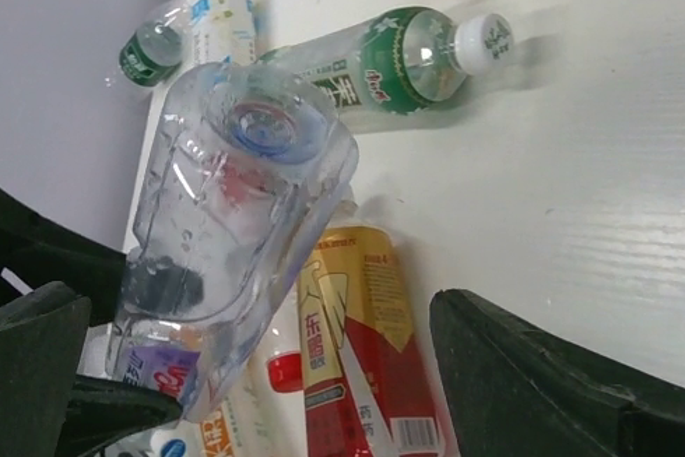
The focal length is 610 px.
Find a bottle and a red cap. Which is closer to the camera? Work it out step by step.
Bottle: at (387, 67), depth ≈ 34.7 cm
Red cap: at (285, 375), depth ≈ 40.8 cm
Compare the depths: 34.7 < 40.8
Closer: bottle
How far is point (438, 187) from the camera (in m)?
0.379
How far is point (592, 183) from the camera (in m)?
0.296
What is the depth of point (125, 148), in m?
0.846
